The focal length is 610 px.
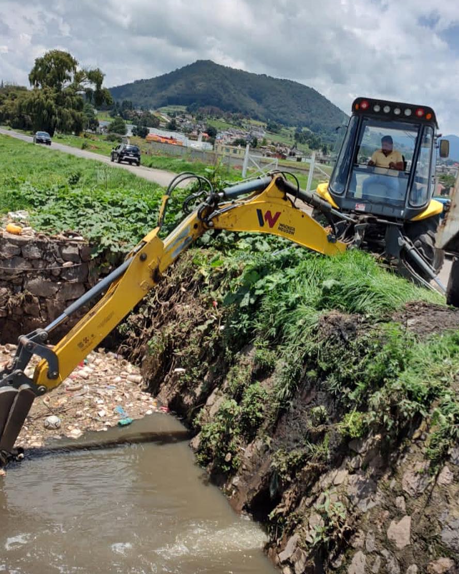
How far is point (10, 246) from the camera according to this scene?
896cm

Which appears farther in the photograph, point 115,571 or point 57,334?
point 57,334

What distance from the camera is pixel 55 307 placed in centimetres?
936

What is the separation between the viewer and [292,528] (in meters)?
4.93

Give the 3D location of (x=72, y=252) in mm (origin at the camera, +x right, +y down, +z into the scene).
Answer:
(-2303, -531, 9312)

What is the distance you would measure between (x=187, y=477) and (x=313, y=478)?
162cm

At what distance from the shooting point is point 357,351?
17.1 ft

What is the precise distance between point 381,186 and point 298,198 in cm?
182

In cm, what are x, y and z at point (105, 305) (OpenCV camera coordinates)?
(-113, 15, 580)

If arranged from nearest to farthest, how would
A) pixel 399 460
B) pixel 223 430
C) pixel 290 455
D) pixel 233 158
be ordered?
1. pixel 399 460
2. pixel 290 455
3. pixel 223 430
4. pixel 233 158

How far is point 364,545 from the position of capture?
420cm

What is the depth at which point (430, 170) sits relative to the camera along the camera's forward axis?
26.9 ft

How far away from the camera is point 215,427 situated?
630cm

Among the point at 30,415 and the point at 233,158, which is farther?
the point at 233,158

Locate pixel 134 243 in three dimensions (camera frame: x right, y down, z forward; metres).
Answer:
(-1.42, -0.67, 9.46)

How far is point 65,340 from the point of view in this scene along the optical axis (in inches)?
226

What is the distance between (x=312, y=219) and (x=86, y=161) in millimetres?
22527

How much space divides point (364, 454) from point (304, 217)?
9.45 feet

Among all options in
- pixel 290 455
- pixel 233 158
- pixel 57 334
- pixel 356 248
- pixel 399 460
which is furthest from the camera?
pixel 233 158

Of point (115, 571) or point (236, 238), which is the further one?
point (236, 238)

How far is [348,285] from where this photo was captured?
6.12 metres

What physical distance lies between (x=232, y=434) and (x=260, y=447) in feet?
1.45

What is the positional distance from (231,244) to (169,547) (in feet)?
14.3
